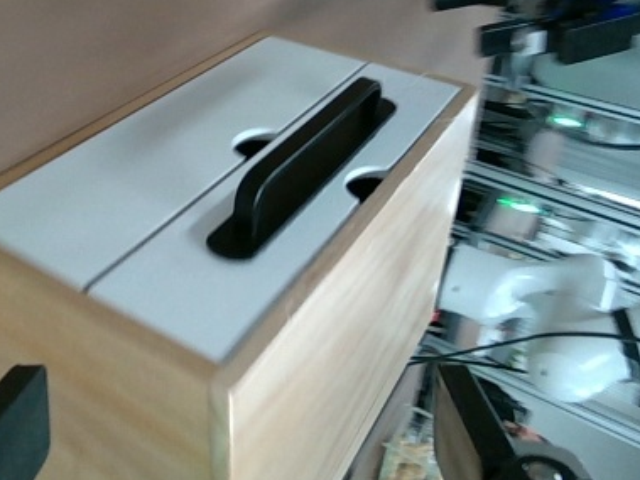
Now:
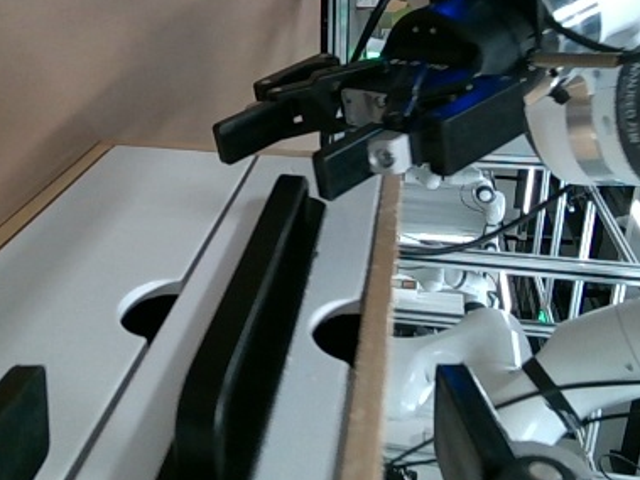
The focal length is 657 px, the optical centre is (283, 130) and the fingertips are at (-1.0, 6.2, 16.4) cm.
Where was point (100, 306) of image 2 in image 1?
[221, 135]
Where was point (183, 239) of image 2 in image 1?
[289, 108]
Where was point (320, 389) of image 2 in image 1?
[334, 209]
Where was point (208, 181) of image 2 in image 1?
[322, 75]
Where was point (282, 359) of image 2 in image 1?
[318, 188]
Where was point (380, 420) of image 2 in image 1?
[363, 233]
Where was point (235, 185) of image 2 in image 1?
[341, 81]
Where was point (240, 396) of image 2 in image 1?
[279, 196]
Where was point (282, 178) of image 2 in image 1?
[360, 79]
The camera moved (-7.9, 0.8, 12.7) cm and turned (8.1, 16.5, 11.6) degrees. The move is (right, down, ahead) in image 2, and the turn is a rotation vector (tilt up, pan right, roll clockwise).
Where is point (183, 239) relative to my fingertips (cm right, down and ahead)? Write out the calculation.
Match in image 1: (289, 108)
Lens distortion: small
Corrected for the turn = (289, 108) rotated by (-8.1, -16.5, -11.6) degrees = (100, 221)
Parallax in x = 100 − 183 = -83 px
Pixels from centre = 100 − 283 = -183 px
Depth = (focal length × move right − pixels from centre × move ahead) / parallax = (657 × (-7.9) − (-183) × 12.7) / (-83) = (-5190.3 − (-2324.1)) / (-83) = -2866.2 / (-83) = 34.5 cm
Right of the camera = (x − centre x) × depth / focal length = (183 − 283) × 34.5 / 657 = -5.3 cm
Down from the camera = (y − centre y) × depth / focal length = (239 − 130) × 34.5 / 657 = 5.7 cm
From the fingertips = (right, down, depth) − fingertips = (-5.3, 5.7, 34.5) − (-1.0, 6.2, 16.4) = (-4.3, -0.5, 18.1) cm
Between the fingers? no
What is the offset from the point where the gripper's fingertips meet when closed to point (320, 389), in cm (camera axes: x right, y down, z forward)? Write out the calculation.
Match in image 1: (334, 209)
Lens distortion: small
Corrected for the turn = (334, 209) rotated by (-8.1, -16.5, -11.6) degrees = (168, 315)
Parallax in x = 168 − 320 = -152 px
Pixels from centre = 168 − 283 = -115 px
Depth = (focal length × move right − pixels from centre × move ahead) / parallax = (657 × (-7.9) − (-115) × 12.7) / (-152) = (-5190.3 − (-1460.5)) / (-152) = -3729.8 / (-152) = 24.5 cm
Right of the camera = (x − centre x) × depth / focal length = (320 − 283) × 24.5 / 657 = 1.4 cm
Down from the camera = (y − centre y) × depth / focal length = (389 − 130) × 24.5 / 657 = 9.7 cm
From the fingertips = (right, down, depth) − fingertips = (1.4, 9.7, 24.5) − (-1.0, 6.2, 16.4) = (2.4, 3.5, 8.1) cm
Between the fingers? no
